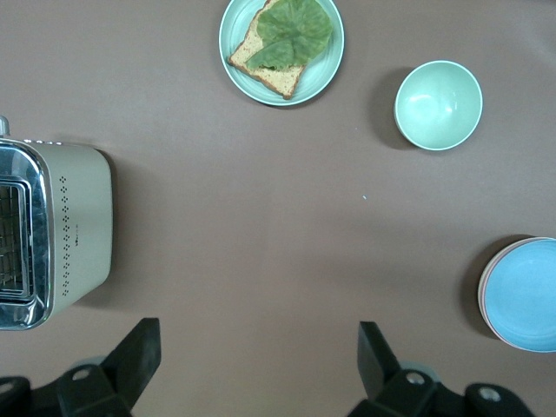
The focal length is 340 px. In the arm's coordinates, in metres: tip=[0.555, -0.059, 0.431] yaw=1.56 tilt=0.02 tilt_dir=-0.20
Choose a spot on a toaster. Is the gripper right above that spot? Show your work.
Toaster: pixel (55, 182)
Going straight down, the gripper lands at: (276, 221)
Error right in the picture ≈ -0.281 m
Error up in the picture ≈ 0.078 m
Picture right, in the arm's axes = (cos(yaw), sin(yaw)) = (cos(1.56), sin(1.56)) = (0.011, 1.000)
Picture up, in the arm's axes = (-sin(yaw), cos(yaw)) = (-1.000, 0.011)
Move = error right × picture right + error up × picture up = -0.281 × (0.011, 1.000) + 0.078 × (-1.000, 0.011) = (-0.081, -0.280) m
Target = tip + move = (0.555, -0.059) + (-0.081, -0.280) = (0.474, -0.339) m
Distance to move = √((-0.081)² + (-0.280)²) = 0.291 m
Lined up (within 0.02 m)? 0.291 ≥ 0.02, so no
